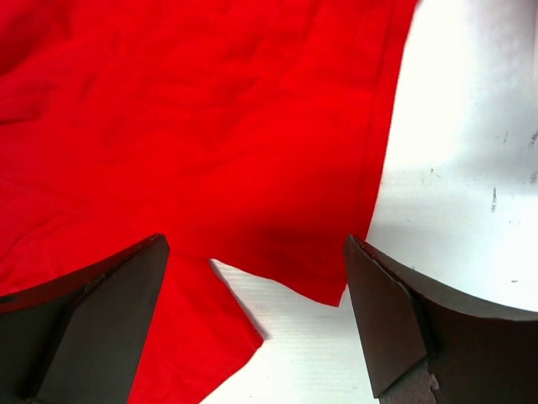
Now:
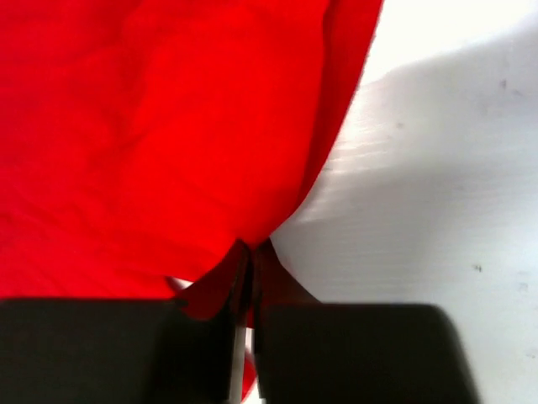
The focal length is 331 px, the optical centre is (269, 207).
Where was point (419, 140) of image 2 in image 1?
[390, 191]
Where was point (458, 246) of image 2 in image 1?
[404, 253]
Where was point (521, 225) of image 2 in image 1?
[436, 244]
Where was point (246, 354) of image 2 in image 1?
on the gripper
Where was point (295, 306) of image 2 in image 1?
on the gripper
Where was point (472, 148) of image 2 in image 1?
[416, 199]
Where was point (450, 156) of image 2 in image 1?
[405, 202]
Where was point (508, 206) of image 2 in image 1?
[431, 233]
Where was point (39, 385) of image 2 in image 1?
on the gripper
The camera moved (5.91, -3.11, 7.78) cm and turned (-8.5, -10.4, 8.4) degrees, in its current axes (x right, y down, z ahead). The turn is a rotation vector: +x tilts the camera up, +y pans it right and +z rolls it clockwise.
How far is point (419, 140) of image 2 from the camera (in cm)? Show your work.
Same point in image 1: (390, 191)
Lens distortion: small
Without the rotation = (390, 191) rotated by (8.5, 10.4, -8.4) degrees = (460, 113)
Parallax in x = 460 - 419 = 41 px
Pixels from centre = 460 - 269 = 191 px
Depth = (focal length * move right - pixels from centre * move ahead) / parallax = (331 * 5.91 - 191 * 7.78) / 41 = (1956.21 - 1485.98) / 41 = 470.23 / 41 = 11.5 cm
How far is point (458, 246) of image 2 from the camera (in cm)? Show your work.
Same point in image 1: (404, 253)
Lens distortion: small
Without the rotation = (404, 253) rotated by (8.5, 10.4, -8.4) degrees = (482, 179)
Parallax in y = 179 - 246 = -67 px
Pixels from centre = 179 - 207 = -28 px
Depth = (focal length * move down - pixels from centre * move ahead) / parallax = (331 * (-3.11) - (-28) * 7.78) / (-67) = (-1029.41 - (-217.84)) / (-67) = -811.57 / (-67) = 12.1 cm
